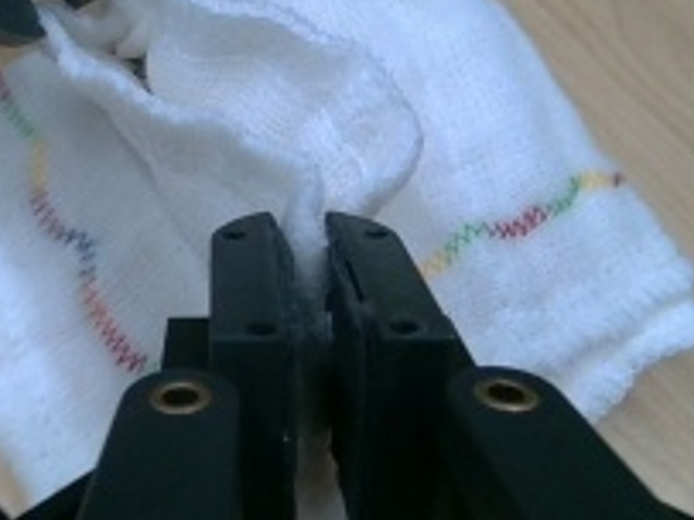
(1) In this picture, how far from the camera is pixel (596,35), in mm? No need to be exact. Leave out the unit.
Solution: 233
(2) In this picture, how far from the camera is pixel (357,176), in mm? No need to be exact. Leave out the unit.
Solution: 114
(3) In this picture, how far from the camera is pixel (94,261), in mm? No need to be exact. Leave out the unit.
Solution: 150
